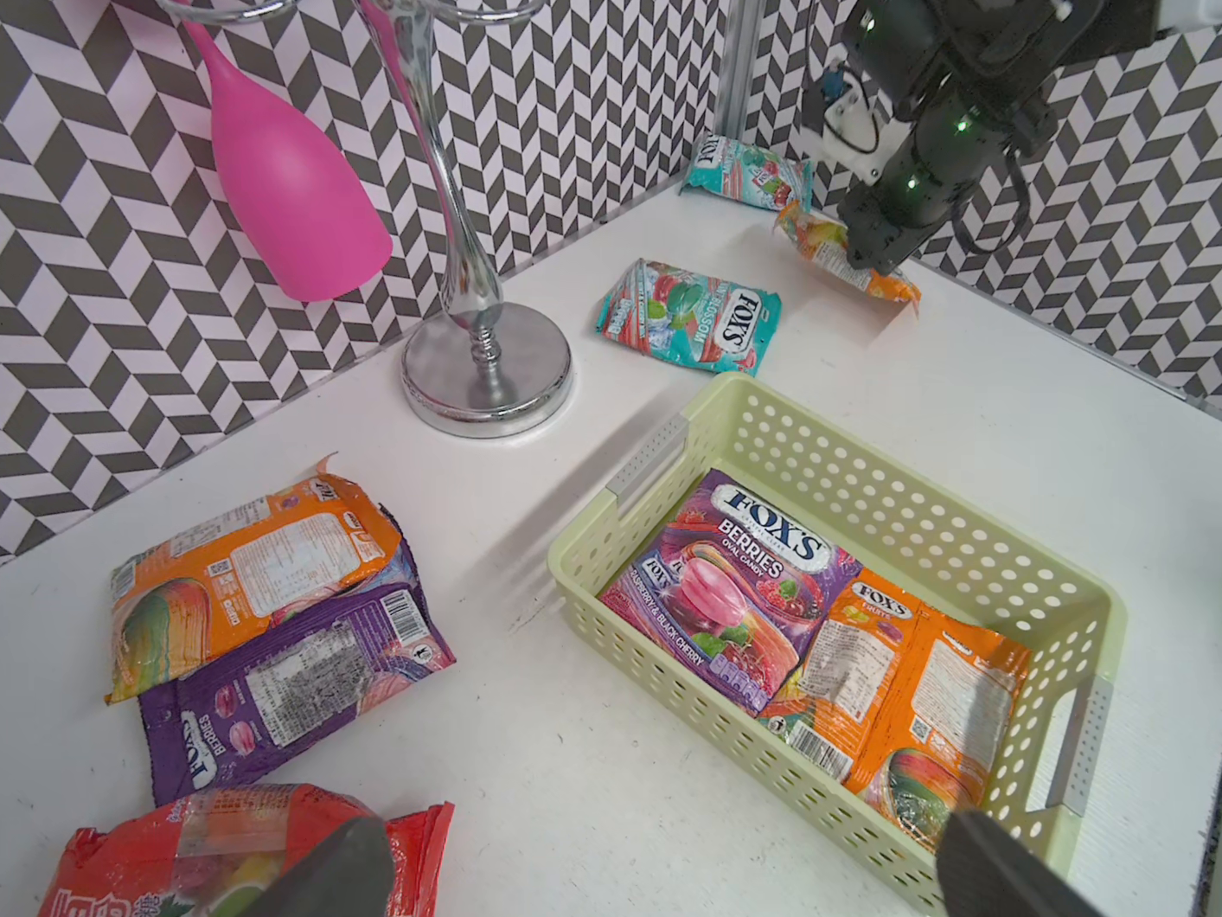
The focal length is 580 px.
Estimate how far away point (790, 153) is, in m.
0.75
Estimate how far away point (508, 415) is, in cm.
47.5
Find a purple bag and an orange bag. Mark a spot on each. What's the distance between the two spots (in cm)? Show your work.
Purple bag: at (290, 687), depth ~ 34.5 cm
Orange bag: at (255, 564), depth ~ 36.1 cm
Difference in the image plane ~ 7.3 cm
Depth difference = 36.1 - 34.5 = 1.6 cm
Total distance = sqrt(difference in the image plane**2 + depth difference**2) = sqrt(7.3**2 + 1.6**2) = 7.5 cm
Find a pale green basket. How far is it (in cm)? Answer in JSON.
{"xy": [918, 535], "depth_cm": 40.5}
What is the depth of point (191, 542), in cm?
37.8
